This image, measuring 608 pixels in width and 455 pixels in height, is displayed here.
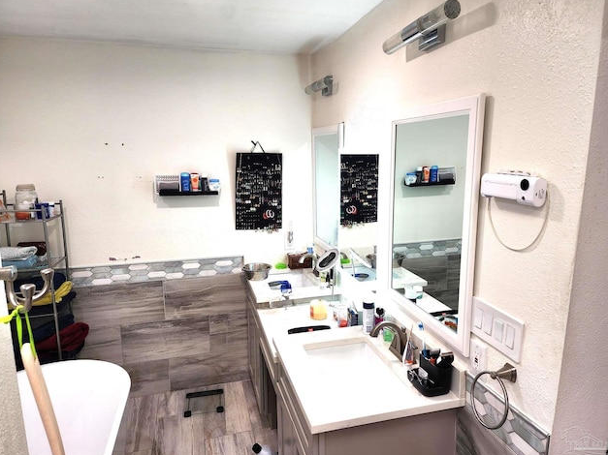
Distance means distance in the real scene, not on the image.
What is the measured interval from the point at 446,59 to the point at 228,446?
101 inches

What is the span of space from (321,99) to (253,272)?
4.55 ft

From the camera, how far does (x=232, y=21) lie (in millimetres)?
2357

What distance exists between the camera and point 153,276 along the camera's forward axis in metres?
3.09

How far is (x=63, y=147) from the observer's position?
2.79m

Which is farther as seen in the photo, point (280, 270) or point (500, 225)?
point (280, 270)

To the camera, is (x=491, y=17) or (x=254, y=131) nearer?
(x=491, y=17)

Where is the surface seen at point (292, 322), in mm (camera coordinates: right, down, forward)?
(-70, 576, 2444)

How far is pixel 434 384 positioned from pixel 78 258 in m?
2.57

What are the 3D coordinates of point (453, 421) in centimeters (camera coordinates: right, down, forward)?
(60, 78, 162)

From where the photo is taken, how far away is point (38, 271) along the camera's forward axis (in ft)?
9.02

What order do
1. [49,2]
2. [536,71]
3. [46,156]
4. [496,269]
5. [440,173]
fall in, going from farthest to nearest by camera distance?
1. [46,156]
2. [49,2]
3. [440,173]
4. [496,269]
5. [536,71]

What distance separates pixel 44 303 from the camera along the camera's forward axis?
266 cm

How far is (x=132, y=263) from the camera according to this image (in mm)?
3036

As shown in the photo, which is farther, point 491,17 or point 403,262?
point 403,262

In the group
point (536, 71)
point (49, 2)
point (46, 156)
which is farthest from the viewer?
point (46, 156)

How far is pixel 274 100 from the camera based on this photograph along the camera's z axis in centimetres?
313

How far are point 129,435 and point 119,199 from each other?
5.38 ft

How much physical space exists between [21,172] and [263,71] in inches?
71.7

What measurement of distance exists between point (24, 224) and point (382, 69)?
8.36ft

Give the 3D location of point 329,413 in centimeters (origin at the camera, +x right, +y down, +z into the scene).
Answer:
(9, 69, 149)

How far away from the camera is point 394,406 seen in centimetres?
155

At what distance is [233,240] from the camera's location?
3.21m
